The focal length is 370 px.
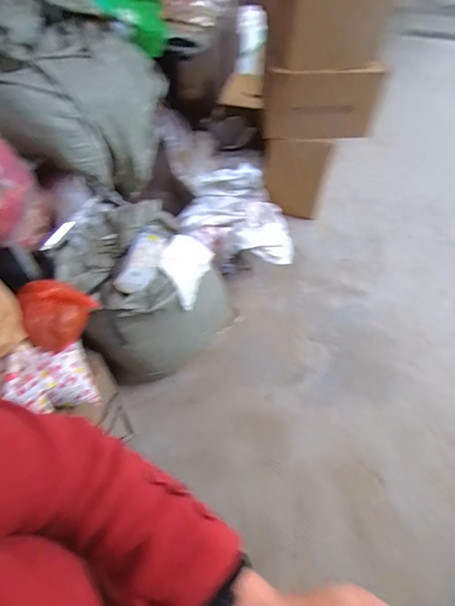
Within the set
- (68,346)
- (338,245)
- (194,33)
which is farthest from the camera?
(338,245)

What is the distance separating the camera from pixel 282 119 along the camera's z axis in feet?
5.107

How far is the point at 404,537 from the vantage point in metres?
1.117

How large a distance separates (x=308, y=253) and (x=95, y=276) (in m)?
1.032

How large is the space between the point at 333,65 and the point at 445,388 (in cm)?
138.7

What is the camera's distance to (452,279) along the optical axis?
5.836 feet

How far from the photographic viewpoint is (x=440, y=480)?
52.11 inches

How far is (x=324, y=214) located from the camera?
1863 millimetres

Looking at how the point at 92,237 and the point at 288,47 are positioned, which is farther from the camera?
the point at 288,47

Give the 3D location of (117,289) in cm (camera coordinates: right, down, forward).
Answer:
(-32.4, -3.9, 108.7)

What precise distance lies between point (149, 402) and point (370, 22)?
1613mm

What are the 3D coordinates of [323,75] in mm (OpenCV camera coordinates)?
(368, -870, 1408)

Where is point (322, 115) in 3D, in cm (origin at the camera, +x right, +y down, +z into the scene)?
(39.2, -77.5, 152.6)

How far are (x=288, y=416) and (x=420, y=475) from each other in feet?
1.676

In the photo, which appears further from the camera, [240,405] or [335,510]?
[240,405]

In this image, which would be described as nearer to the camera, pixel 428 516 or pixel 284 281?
pixel 428 516

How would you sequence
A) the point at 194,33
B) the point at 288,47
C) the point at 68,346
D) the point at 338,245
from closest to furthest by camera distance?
the point at 68,346 < the point at 194,33 < the point at 288,47 < the point at 338,245

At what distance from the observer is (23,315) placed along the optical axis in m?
1.003

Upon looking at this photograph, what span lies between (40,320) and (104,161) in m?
0.497

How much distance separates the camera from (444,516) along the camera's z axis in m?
1.253

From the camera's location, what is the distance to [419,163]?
2127 mm

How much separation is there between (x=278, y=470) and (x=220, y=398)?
32.7 centimetres

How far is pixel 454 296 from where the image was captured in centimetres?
172.6
